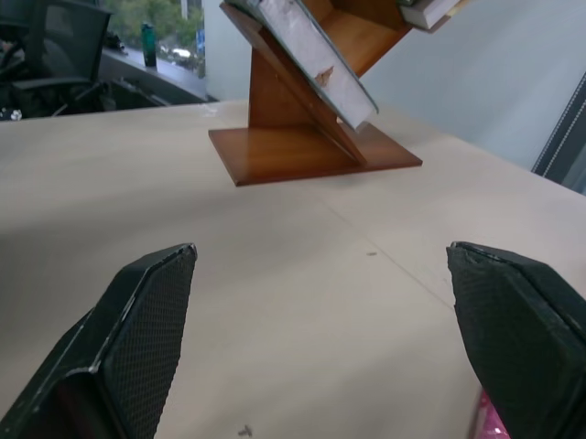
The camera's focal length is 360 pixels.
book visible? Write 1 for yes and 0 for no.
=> 1
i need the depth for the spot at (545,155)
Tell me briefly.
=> The range from the camera to the spot at (545,155) is 757 millimeters.
